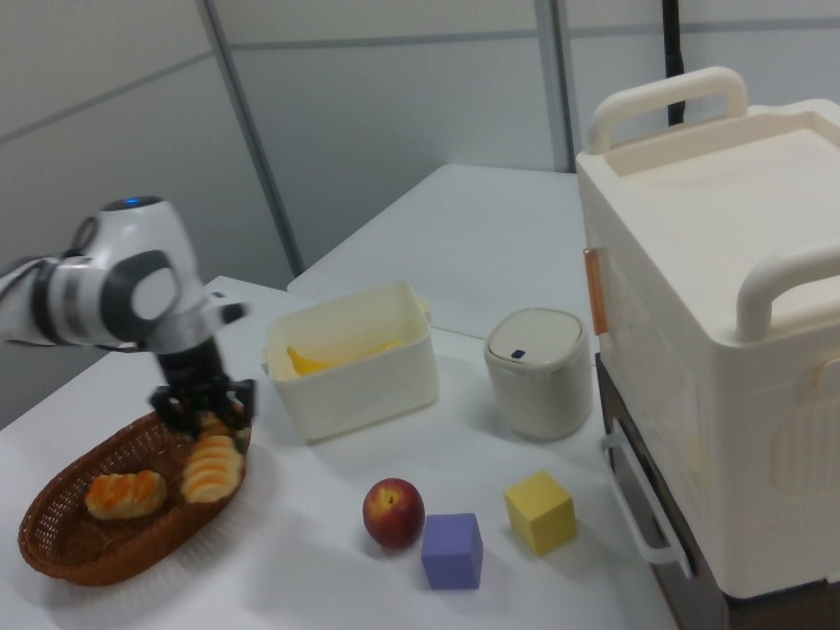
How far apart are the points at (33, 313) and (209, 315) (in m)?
0.193
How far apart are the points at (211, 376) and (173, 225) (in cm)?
19.4
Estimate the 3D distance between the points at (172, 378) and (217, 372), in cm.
5.3
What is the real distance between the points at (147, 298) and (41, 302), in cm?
10.8
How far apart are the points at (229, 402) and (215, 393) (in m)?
0.038
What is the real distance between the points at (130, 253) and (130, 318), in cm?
7.2
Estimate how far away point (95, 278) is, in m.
0.813
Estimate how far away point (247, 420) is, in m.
1.017
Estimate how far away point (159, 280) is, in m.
0.854
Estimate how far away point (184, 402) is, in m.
1.006
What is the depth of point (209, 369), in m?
0.975
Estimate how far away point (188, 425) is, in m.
1.034
